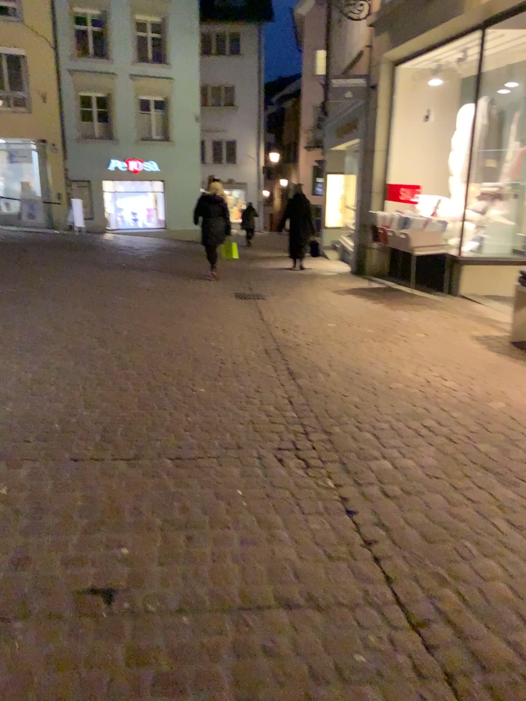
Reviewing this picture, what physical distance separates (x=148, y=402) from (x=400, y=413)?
1.50 meters

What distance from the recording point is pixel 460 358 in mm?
4453

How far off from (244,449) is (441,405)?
4.43 feet

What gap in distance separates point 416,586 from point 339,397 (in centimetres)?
181

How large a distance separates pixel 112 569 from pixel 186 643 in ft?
1.39

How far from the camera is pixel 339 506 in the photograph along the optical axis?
96.3 inches

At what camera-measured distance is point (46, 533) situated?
2.13 meters

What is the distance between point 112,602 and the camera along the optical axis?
1.80 m

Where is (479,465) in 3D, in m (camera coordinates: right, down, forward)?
(1.05, 0.59, 2.80)

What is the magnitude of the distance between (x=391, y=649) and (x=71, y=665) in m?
0.90

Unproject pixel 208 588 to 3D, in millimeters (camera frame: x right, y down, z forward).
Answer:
(-175, 804, 1896)

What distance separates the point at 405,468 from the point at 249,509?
2.77 feet

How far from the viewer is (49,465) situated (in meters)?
2.63

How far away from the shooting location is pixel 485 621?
180cm

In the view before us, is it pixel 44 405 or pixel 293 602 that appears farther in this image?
pixel 44 405

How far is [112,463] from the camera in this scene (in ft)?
8.84

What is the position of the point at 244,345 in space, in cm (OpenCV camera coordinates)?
(-15, 2, 482)

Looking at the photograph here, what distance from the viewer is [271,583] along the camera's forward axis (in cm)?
194

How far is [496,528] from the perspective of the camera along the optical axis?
2283 mm
